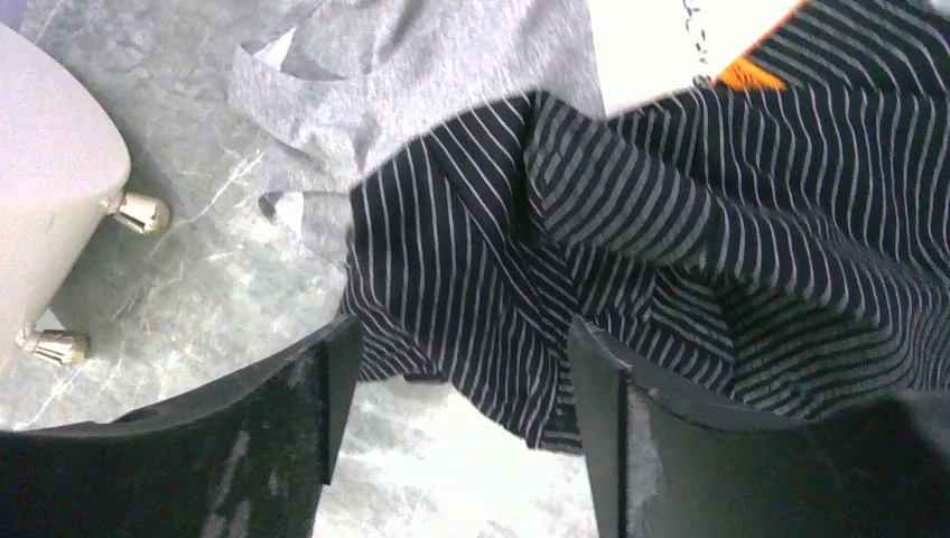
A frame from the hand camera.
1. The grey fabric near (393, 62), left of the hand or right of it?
left
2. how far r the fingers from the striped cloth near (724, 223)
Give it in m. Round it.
about 0.08 m
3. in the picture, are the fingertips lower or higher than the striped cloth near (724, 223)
lower
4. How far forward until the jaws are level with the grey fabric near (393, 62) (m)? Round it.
about 0.16 m
